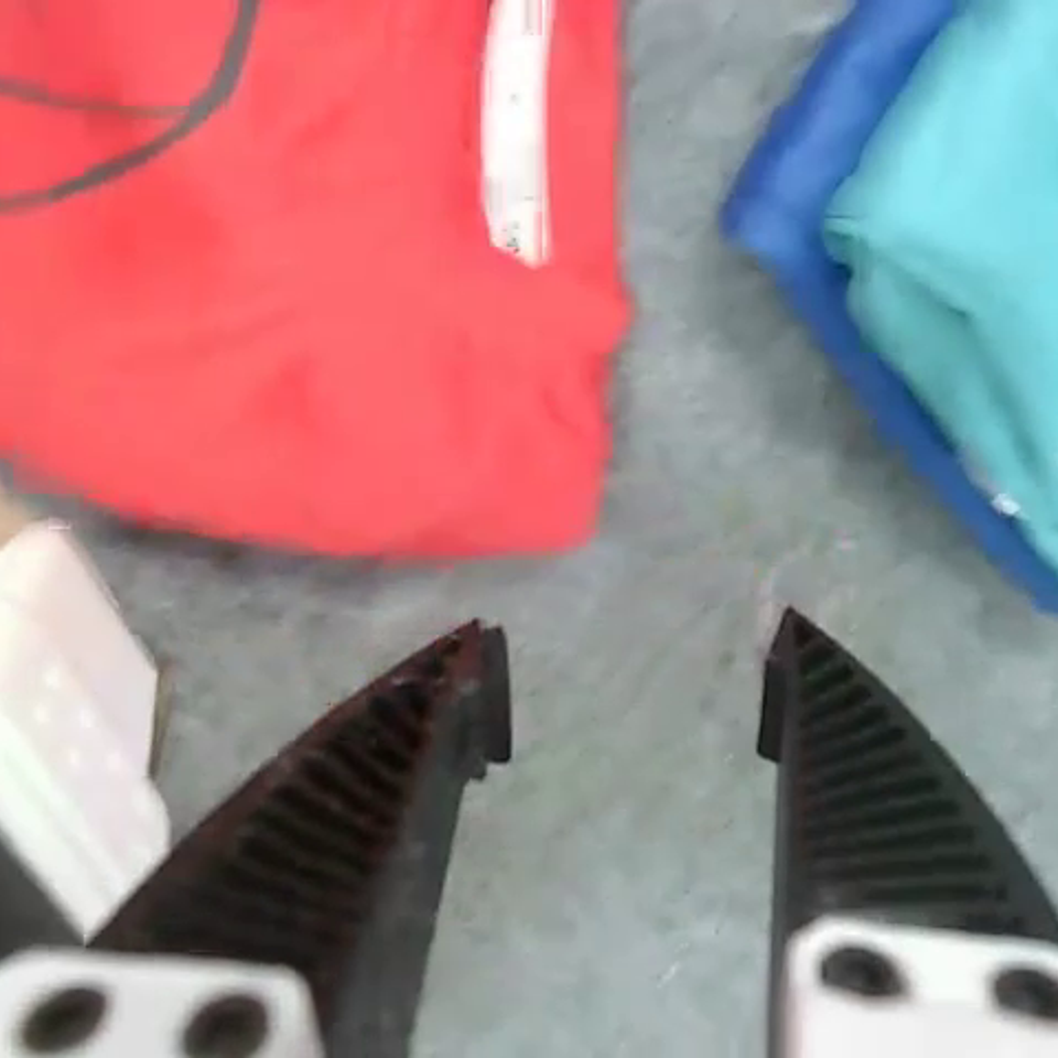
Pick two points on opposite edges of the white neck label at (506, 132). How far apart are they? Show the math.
Real size ≈ 1.4 cm
Edges: (480, 132), (544, 133)
Size in the image = sqrt((544 - 480)^2 + (133 - 132)^2) = 64 px
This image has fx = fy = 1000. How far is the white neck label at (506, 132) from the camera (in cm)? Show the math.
Depth = focal length * real size / size in the image = 1000 * 1.4 / 64 = 21.9 cm
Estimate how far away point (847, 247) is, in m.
0.206
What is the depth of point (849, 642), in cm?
29.5
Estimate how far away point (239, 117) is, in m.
0.198
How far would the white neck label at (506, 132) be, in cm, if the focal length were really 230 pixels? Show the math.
Depth = focal length * real size / size in the image = 230 * 1.4 / 64 = 5.0 cm
